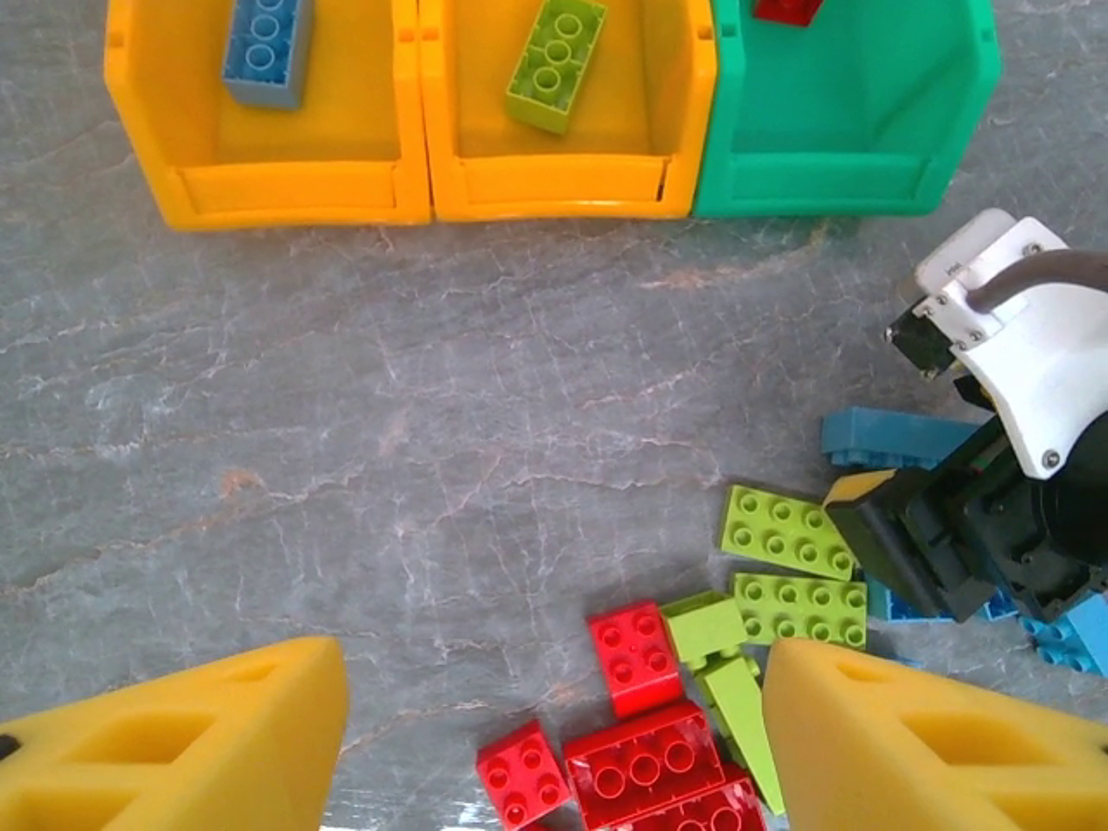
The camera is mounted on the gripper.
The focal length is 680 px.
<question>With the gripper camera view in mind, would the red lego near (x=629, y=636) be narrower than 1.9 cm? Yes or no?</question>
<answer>no</answer>
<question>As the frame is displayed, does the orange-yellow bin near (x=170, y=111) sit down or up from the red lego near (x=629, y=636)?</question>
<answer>up</answer>
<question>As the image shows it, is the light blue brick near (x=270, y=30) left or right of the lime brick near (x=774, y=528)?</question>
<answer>left</answer>
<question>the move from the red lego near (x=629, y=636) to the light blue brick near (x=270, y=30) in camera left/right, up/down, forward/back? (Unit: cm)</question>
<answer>17 cm left, 29 cm up, 3 cm forward</answer>
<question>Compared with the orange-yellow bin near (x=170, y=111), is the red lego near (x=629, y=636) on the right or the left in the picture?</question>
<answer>right</answer>
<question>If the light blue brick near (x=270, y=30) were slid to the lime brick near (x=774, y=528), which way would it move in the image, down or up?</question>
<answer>down</answer>
